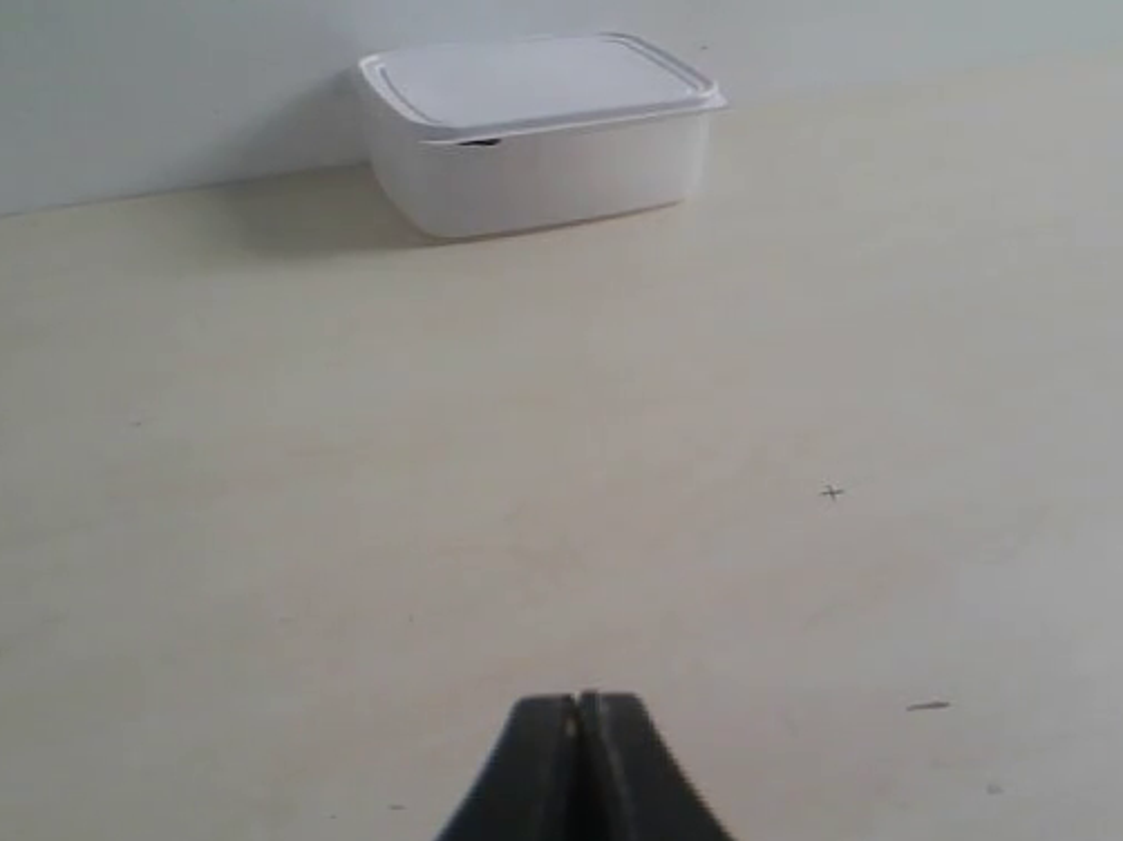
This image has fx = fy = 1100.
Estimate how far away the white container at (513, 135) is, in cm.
61.1
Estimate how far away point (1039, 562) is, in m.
0.40
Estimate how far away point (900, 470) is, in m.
0.44
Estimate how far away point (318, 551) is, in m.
0.39
